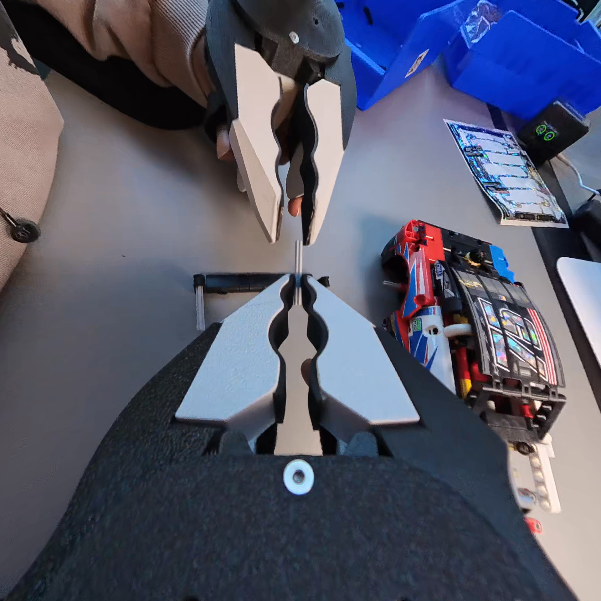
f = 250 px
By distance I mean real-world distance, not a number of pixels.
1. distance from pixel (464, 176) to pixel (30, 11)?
Approximately 49 cm.
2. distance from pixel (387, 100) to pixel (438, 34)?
Approximately 9 cm.
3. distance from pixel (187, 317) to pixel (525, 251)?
Approximately 42 cm.
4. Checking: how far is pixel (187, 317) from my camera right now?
Approximately 19 cm.
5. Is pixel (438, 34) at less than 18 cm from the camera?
No.
